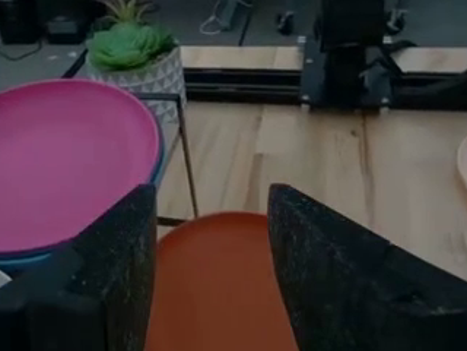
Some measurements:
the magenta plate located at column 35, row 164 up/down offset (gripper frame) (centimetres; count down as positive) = +10.9
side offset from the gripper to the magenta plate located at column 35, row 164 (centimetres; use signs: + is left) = +13.0
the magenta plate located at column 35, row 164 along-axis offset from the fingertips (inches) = 10.4
